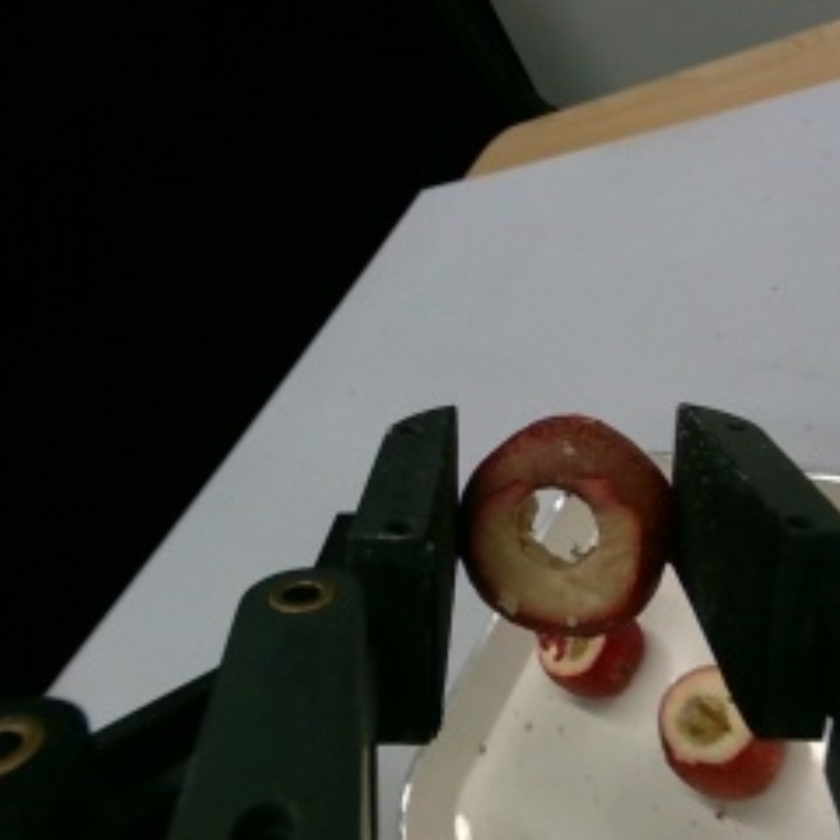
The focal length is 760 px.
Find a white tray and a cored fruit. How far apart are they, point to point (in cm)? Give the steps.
White tray: at (544, 768), depth ≈ 23.0 cm
Cored fruit: at (572, 596), depth ≈ 8.1 cm
Gap in the image plane ≈ 8.7 cm
Depth gap = 23.0 - 8.1 = 14.9 cm
Straight-line distance = √(gap in the image plane² + depth gap²) = √(8.7² + 14.9²) = 17.3 cm
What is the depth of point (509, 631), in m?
0.259
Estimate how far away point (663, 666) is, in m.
0.226
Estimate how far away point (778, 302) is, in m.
0.294
